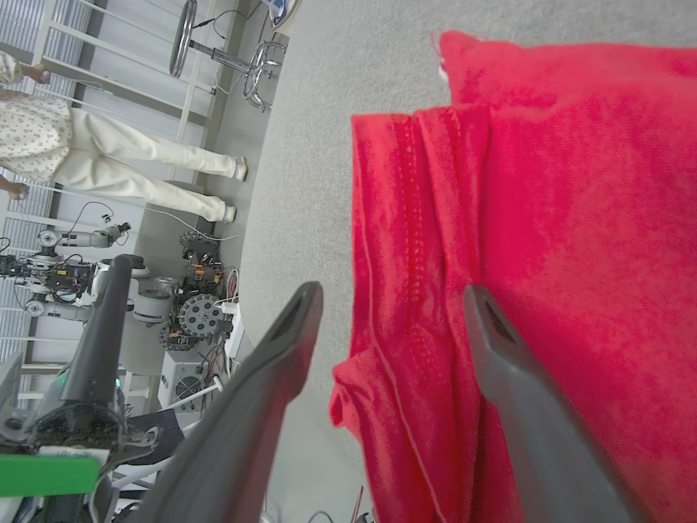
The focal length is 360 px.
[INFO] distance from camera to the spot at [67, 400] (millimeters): 214
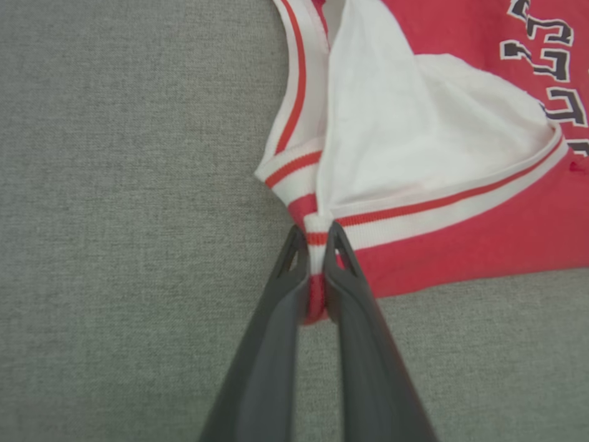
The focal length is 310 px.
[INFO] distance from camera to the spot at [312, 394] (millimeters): 132
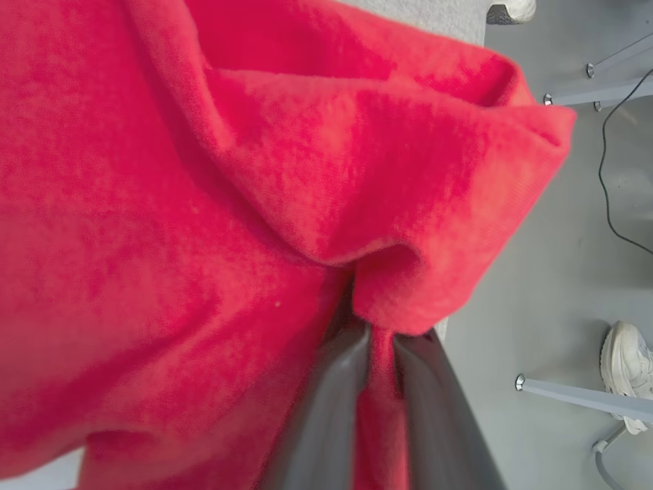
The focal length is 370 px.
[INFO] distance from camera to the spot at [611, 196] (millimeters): 1011
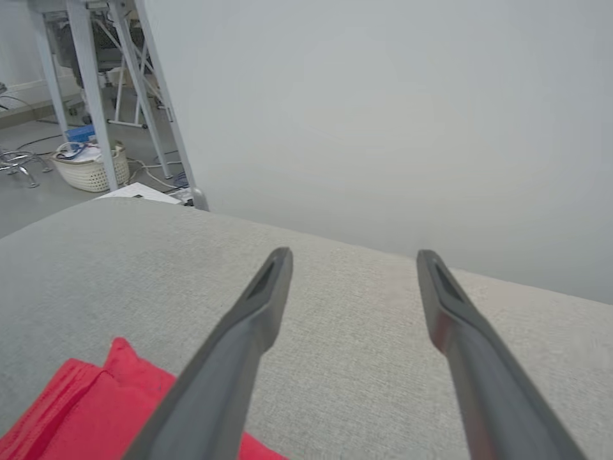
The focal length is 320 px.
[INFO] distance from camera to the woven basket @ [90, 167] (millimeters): 1463
